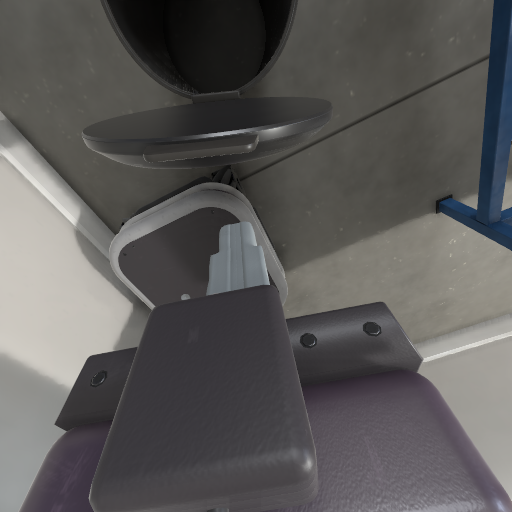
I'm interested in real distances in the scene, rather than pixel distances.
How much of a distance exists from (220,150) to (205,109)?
0.170m

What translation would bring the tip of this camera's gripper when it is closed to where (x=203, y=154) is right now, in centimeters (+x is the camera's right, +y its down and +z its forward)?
(-2.1, -5.2, -1.2)

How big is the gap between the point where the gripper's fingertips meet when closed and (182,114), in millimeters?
183

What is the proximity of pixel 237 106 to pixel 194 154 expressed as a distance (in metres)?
0.169

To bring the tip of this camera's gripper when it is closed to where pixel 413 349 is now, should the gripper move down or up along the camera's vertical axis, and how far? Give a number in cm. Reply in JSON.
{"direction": "down", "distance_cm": 3.3}

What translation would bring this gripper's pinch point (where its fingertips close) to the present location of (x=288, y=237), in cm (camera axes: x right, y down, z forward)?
(13.2, -6.0, 73.9)

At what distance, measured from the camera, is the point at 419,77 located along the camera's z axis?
2.145 feet

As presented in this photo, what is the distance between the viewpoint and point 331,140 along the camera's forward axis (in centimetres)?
72.4

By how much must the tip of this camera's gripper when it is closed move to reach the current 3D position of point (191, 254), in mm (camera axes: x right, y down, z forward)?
(-155, 6, 459)

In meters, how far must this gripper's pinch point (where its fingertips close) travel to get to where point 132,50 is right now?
0.346

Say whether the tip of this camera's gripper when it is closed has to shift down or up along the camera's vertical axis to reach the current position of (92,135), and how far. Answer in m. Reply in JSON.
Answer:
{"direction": "up", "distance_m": 0.086}

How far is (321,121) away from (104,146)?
170mm

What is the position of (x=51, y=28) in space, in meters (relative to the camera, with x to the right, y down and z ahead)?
(-0.466, -0.518, 0.546)

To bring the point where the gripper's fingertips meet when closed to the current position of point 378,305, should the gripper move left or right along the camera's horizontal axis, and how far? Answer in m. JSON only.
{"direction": "right", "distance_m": 0.047}

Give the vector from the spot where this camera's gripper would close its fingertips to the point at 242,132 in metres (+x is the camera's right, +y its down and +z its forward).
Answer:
(0.002, -0.074, 0.004)

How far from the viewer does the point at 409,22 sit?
1.934ft

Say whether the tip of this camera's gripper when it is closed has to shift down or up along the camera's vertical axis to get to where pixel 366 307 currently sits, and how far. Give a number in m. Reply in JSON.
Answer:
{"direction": "down", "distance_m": 0.025}

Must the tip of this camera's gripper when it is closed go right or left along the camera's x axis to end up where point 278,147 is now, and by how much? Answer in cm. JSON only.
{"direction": "right", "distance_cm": 2.8}

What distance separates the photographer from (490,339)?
1.209 meters

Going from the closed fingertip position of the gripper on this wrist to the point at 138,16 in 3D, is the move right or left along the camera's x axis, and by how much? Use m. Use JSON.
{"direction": "left", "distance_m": 0.185}
